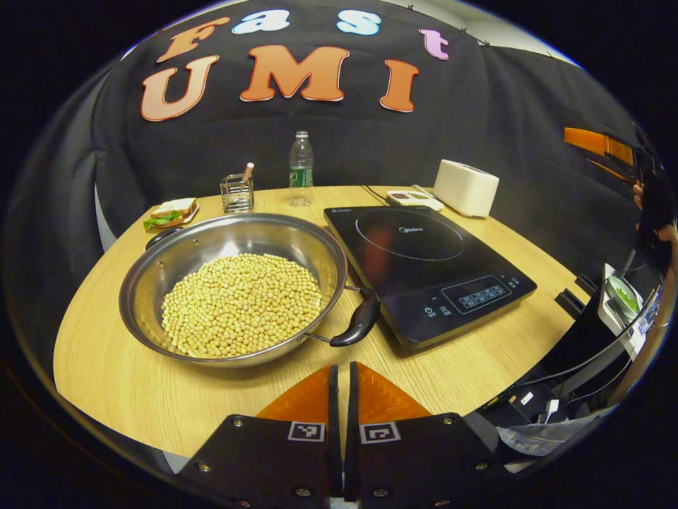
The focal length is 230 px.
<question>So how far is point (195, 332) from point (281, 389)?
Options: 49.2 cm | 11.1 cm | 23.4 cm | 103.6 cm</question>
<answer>11.1 cm</answer>
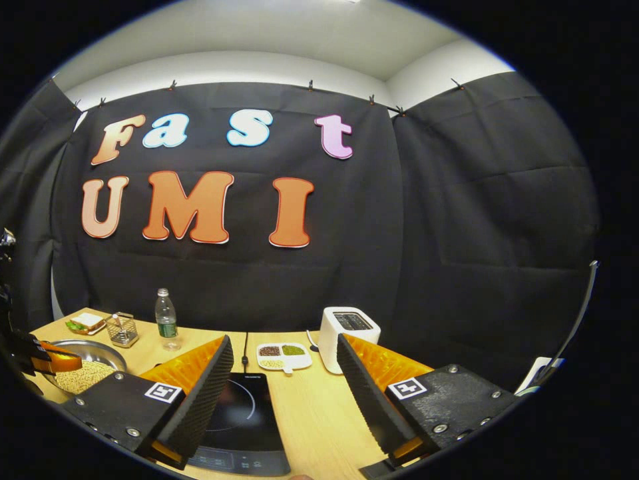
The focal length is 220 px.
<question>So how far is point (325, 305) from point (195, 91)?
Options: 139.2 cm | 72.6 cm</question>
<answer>139.2 cm</answer>
